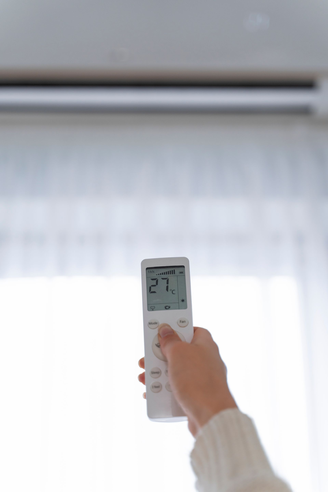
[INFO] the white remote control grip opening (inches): 1.8
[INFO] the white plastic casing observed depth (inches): 18.5
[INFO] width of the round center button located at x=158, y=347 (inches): 1.2
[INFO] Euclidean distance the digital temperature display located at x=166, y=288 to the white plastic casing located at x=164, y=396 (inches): 4.0
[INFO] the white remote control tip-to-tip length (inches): 6.0
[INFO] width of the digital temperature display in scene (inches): 1.5
